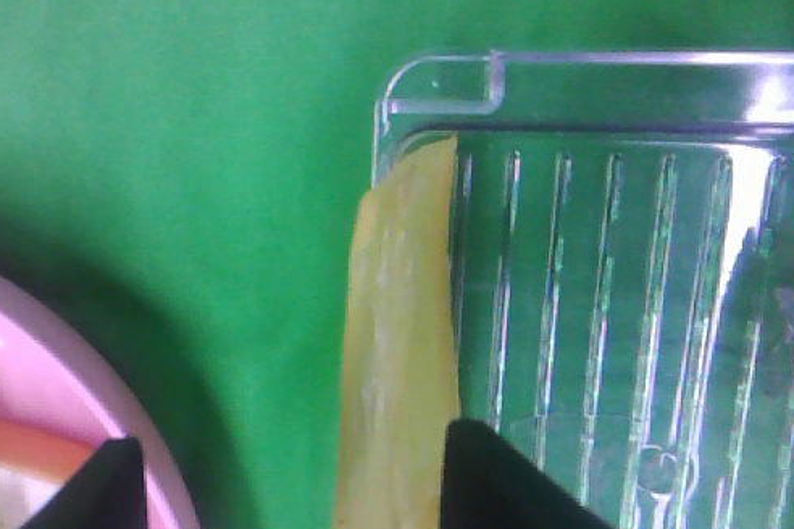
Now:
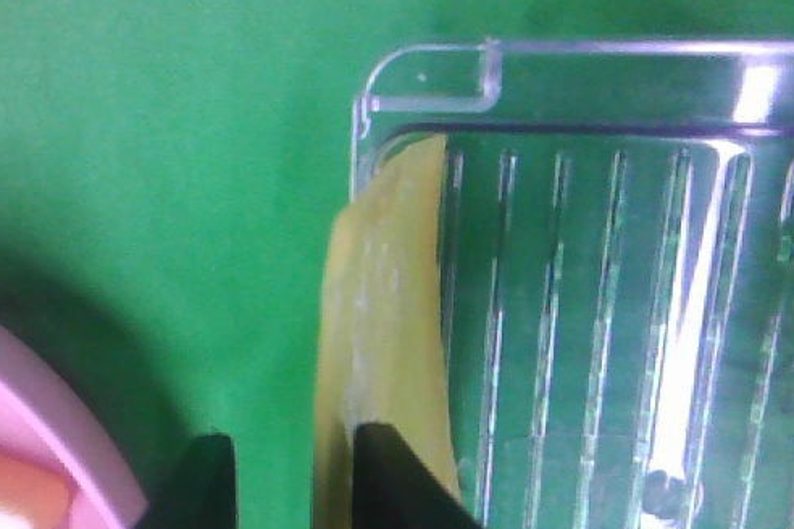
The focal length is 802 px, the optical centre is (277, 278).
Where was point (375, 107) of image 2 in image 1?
[394, 109]
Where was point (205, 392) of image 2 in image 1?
[235, 375]
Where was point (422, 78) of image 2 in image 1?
[435, 84]
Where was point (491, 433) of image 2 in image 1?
[497, 413]
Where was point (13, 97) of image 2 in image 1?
[65, 104]
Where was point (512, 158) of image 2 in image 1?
[516, 160]
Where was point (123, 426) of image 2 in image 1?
[158, 407]
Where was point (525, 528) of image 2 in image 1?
hidden
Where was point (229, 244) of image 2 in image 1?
[259, 238]
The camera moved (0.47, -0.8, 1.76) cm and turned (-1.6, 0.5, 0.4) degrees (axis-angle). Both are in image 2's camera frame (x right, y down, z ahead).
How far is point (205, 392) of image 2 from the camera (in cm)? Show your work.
In image 1: (235, 375)
Lens distortion: small
With the camera's turn undone = (235, 375) rotated by (1.6, -0.5, -0.4) degrees = (229, 353)
Shift in y = 353 - 392 = -39 px
Pixels from centre = 353 - 278 = 75 px
Depth = (focal length * move down - pixels from centre * move ahead) / shift = (802 * (-0.8) - 75 * 1.76) / (-39) = (-641.6 - 132) / (-39) = -773.6 / (-39) = 19.8 cm
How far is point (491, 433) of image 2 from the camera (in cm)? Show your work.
In image 1: (497, 413)
Lens distortion: small
With the camera's turn undone = (497, 413) rotated by (1.6, -0.5, -0.4) degrees = (489, 388)
Shift in y = 388 - 433 = -45 px
Pixels from centre = 388 - 278 = 110 px
Depth = (focal length * move down - pixels from centre * move ahead) / shift = (802 * (-0.8) - 110 * 1.76) / (-45) = (-641.6 - 193.6) / (-45) = -835.2 / (-45) = 18.6 cm
